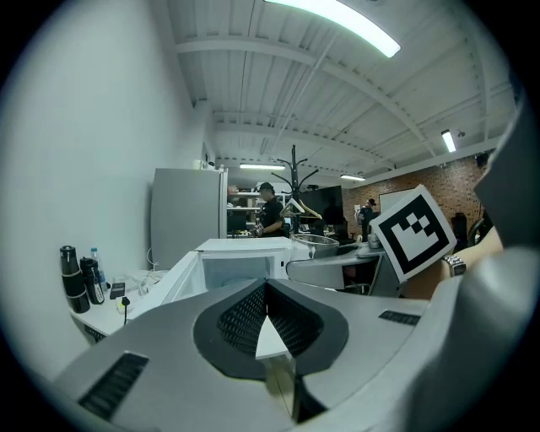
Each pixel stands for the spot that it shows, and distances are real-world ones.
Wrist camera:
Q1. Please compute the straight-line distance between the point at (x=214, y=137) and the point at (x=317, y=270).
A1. ~257.1 centimeters

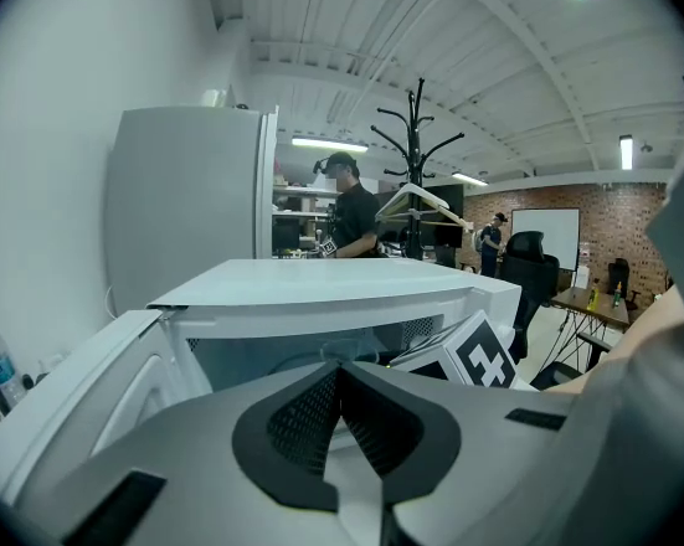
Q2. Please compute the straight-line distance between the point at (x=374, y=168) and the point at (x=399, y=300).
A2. ~403.9 centimeters

